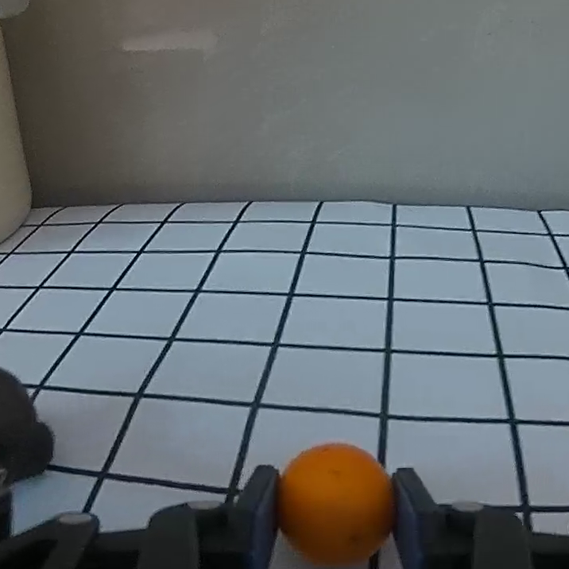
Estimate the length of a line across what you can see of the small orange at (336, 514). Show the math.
Physical size ~ 2.8 cm
Endpoints: (336, 443), (336, 563)
Apparent size = 563 - 443 = 120 px
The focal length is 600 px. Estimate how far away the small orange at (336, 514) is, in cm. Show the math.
Distance from the camera = focal length * physical size / apparent size = 600 * 2.8 / 120 = 14.0 cm
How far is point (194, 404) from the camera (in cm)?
21.9
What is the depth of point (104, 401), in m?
0.219
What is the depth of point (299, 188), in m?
0.393
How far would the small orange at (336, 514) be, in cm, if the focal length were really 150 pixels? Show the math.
Distance from the camera = focal length * physical size / apparent size = 150 * 2.8 / 120 = 3.5 cm
